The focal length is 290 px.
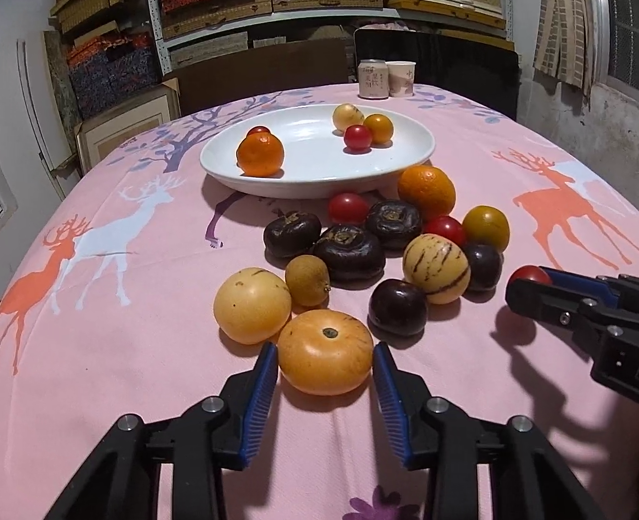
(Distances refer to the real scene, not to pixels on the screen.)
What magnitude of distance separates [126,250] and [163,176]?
0.16 meters

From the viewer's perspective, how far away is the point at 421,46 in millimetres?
2153

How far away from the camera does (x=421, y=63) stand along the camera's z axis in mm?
2293

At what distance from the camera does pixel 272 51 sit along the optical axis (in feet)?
3.65

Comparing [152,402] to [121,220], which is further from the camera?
[121,220]

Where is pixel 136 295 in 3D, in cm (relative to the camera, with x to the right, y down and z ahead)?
(-13.9, 2.4, 18.7)

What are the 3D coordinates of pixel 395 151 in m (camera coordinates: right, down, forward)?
(0.087, -0.127, 0.311)

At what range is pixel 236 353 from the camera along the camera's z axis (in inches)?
5.92

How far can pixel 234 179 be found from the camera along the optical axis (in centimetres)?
22.5

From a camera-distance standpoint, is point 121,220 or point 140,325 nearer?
point 140,325

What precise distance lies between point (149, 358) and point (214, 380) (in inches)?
1.94

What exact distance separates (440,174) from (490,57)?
161.6 centimetres

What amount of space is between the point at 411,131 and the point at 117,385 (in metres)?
0.38

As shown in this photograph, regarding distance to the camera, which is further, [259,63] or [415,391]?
[259,63]

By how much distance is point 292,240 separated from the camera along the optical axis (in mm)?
189

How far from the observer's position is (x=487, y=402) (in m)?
0.11

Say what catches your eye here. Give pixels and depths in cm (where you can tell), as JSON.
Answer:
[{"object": "flat orange-yellow fruit", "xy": [324, 357], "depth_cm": 11.5}, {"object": "striped melon", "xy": [436, 266], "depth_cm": 14.3}, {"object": "white plate", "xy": [309, 175]}, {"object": "paper cup", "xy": [401, 78], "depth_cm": 53.2}, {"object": "can", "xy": [373, 78], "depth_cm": 52.1}]

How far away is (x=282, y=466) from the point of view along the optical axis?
0.10 m
